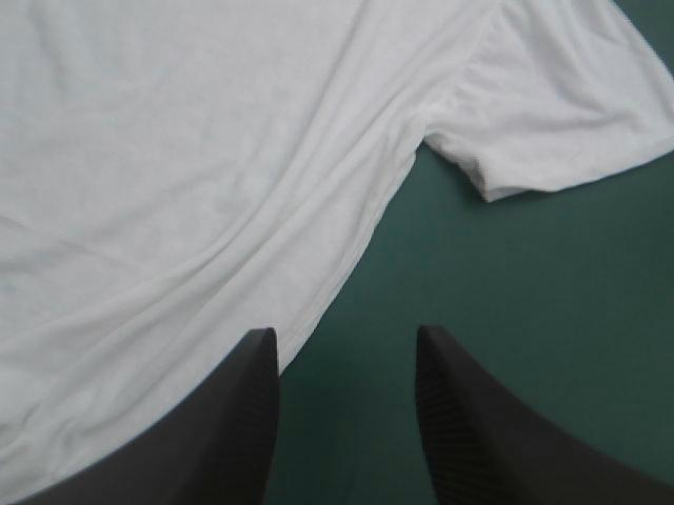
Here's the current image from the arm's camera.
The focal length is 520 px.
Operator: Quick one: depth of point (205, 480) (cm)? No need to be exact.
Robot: Depth: 7 centimeters.
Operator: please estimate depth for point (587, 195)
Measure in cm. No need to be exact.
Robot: The depth is 34 centimeters.
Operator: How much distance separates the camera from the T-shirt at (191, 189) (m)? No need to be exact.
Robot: The depth is 0.32 meters.
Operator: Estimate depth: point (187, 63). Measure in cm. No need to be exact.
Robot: Its depth is about 35 centimeters.
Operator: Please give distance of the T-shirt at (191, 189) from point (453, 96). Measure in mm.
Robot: Looks like 183 millimeters.
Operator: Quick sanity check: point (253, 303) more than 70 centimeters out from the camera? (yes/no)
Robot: No.
